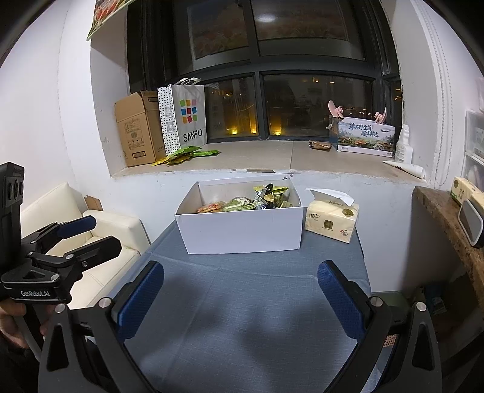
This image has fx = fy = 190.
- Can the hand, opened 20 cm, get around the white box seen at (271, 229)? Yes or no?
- No.
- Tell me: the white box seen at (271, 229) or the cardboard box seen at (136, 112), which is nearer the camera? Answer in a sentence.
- In the depth comparison of the white box seen at (271, 229) and the cardboard box seen at (136, 112), the closer one is the white box.
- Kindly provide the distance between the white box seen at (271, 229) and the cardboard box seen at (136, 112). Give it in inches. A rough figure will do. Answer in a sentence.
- Between the white box seen at (271, 229) and the cardboard box seen at (136, 112), the distance is 33 in.
